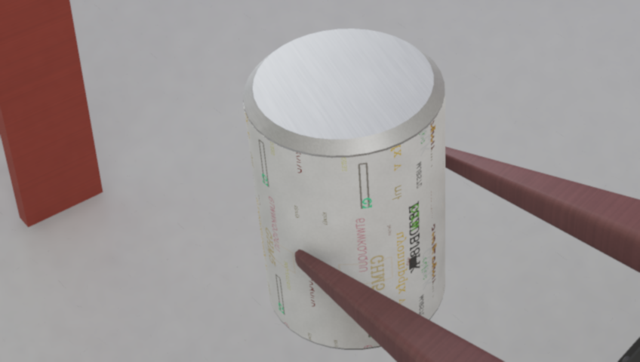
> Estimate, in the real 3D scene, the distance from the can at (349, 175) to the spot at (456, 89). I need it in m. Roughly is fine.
2.22 m
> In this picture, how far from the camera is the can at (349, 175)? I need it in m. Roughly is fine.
0.45 m
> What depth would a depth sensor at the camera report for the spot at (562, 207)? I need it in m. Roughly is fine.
0.48 m
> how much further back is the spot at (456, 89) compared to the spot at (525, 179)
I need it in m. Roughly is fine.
2.15 m
